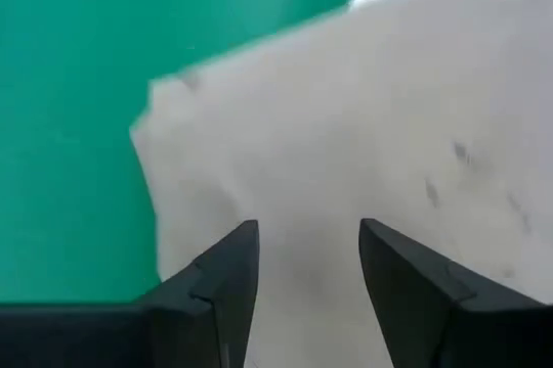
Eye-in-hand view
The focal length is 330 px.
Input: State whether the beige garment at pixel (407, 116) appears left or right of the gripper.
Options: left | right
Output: right
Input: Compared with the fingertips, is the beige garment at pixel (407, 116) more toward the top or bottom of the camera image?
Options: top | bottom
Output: top
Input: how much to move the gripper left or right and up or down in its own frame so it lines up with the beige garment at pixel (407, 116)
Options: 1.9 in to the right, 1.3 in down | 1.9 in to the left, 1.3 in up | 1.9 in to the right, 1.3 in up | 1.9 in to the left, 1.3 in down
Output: 1.9 in to the right, 1.3 in up
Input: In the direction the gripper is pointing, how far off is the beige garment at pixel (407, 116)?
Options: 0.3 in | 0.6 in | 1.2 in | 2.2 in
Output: 2.2 in
